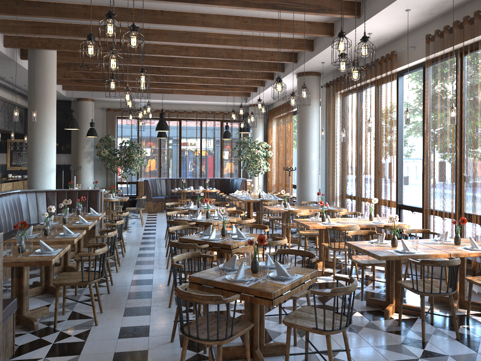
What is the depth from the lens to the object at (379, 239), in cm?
522.9
